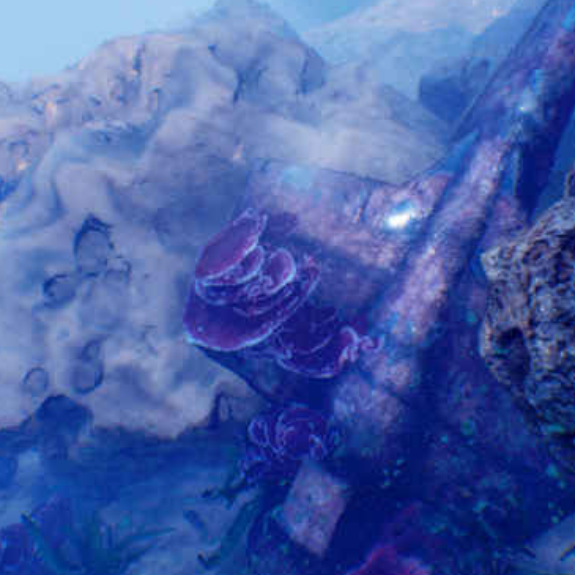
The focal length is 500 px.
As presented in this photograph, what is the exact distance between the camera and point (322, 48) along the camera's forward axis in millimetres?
14953

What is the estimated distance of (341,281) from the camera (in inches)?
222

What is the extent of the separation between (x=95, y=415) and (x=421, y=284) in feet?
14.7

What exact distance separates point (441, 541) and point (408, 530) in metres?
0.34

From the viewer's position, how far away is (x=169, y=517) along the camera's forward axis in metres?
7.53

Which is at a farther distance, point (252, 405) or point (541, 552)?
point (252, 405)

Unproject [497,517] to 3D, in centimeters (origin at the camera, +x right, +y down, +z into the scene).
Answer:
(204, 219, 528)

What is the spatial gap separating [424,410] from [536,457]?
3.55 ft

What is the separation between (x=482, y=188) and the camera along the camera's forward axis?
195 inches

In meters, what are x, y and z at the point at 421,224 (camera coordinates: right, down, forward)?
(1.40, -0.69, 5.22)

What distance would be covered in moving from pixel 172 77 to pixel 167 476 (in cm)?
614

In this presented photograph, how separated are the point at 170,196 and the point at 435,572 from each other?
554 centimetres

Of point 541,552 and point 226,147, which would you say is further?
point 226,147

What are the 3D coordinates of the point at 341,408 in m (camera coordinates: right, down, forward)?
(0.56, 1.22, 5.47)

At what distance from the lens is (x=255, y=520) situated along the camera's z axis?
6.19 meters

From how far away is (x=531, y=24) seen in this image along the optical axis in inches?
198

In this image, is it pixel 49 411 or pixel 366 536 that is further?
pixel 49 411

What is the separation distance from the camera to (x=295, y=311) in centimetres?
570

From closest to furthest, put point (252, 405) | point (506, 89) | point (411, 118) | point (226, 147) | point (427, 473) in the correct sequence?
point (506, 89) < point (427, 473) < point (252, 405) < point (226, 147) < point (411, 118)

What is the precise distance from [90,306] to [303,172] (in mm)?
3535

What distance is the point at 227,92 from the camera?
23.6ft

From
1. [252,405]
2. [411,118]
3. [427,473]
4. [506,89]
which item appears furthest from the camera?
[411,118]

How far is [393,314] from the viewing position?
526 centimetres
